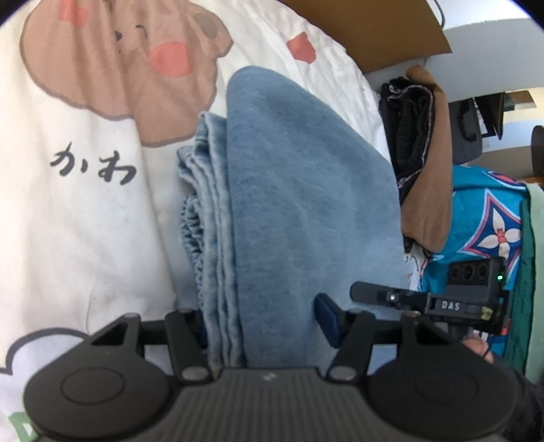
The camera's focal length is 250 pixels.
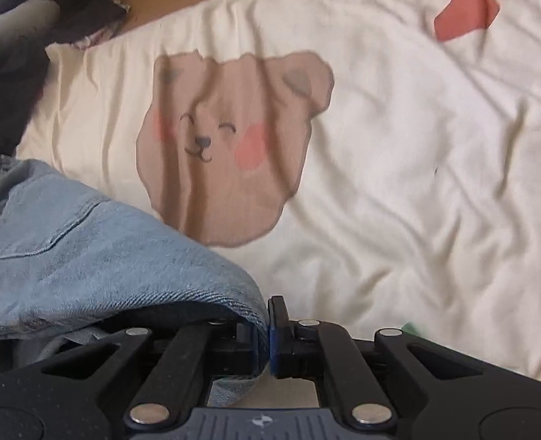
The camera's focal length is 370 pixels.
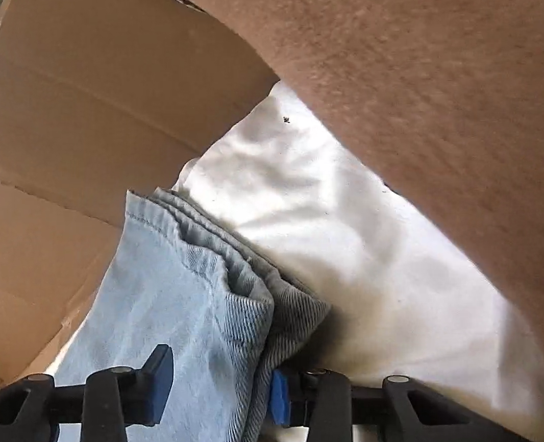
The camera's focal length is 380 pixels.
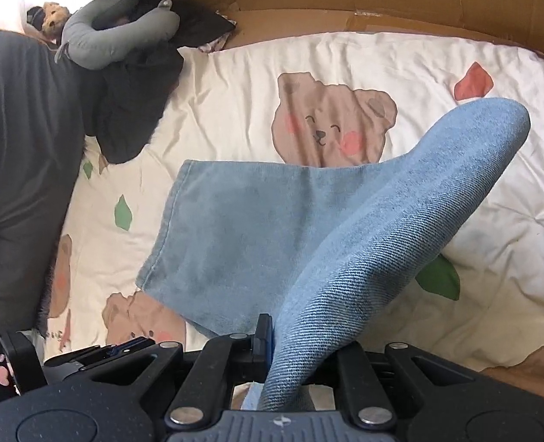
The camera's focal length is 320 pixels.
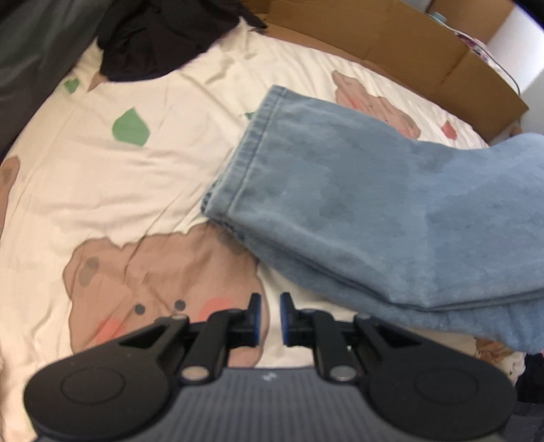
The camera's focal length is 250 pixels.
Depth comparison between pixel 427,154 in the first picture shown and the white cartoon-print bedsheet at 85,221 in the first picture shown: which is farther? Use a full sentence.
As for pixel 427,154 in the first picture shown and the white cartoon-print bedsheet at 85,221 in the first picture shown, the farther away is pixel 427,154 in the first picture shown.
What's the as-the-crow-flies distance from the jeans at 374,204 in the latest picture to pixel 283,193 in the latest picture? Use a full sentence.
Going straight from the jeans at 374,204 in the latest picture to pixel 283,193 in the latest picture covers 4.3 in.
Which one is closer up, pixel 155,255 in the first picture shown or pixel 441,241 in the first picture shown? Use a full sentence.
Checking pixel 155,255 in the first picture shown against pixel 441,241 in the first picture shown, the one with less depth is pixel 155,255 in the first picture shown.
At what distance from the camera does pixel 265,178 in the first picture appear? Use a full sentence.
From the lens, pixel 265,178 in the first picture is about 4.4 in away.
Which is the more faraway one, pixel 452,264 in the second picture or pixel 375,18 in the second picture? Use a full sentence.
Looking at pixel 452,264 in the second picture and pixel 375,18 in the second picture, the one further back is pixel 375,18 in the second picture.
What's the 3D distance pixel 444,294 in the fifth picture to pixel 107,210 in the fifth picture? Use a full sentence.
Going straight from pixel 444,294 in the fifth picture to pixel 107,210 in the fifth picture covers 14.8 in.
